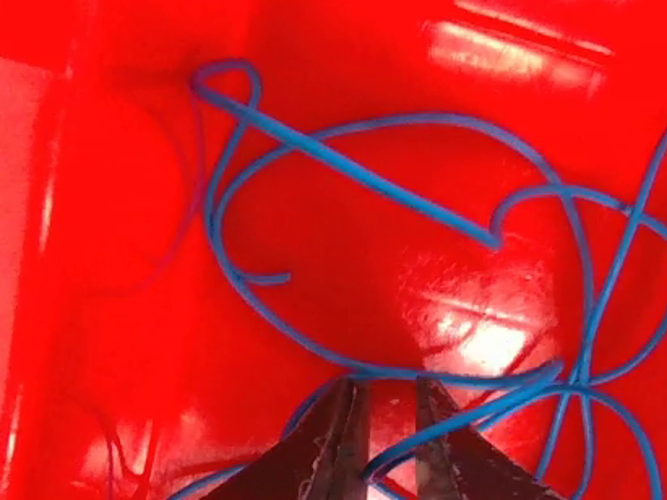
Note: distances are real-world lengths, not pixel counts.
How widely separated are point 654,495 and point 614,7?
102 mm

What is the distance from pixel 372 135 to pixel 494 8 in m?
0.033

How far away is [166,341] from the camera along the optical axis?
0.146 meters

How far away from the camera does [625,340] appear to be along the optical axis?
14.5 centimetres

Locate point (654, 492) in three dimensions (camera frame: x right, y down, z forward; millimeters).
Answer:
(70, 53, 144)

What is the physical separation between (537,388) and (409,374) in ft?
0.092

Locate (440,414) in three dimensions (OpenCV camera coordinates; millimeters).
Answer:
(18, 27, 114)

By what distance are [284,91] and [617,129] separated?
0.066m

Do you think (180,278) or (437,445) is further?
(180,278)

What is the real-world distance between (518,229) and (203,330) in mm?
68

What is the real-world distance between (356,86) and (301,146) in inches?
0.62

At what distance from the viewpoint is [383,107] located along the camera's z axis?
5.50 inches

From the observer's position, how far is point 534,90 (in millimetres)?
138

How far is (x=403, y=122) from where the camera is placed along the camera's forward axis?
0.139m

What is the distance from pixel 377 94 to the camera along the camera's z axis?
0.457ft

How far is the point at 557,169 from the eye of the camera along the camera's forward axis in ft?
0.459

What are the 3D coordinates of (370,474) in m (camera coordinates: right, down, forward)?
(0.008, 0.046, 0.140)

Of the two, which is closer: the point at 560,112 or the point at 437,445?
the point at 437,445

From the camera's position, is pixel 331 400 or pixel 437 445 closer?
pixel 437 445

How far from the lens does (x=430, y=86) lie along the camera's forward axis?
0.455 ft

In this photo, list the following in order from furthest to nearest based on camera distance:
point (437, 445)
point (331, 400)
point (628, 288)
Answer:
point (628, 288) > point (331, 400) > point (437, 445)

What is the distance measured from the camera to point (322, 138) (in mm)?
140

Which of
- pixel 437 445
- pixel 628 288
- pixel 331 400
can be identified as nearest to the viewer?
pixel 437 445
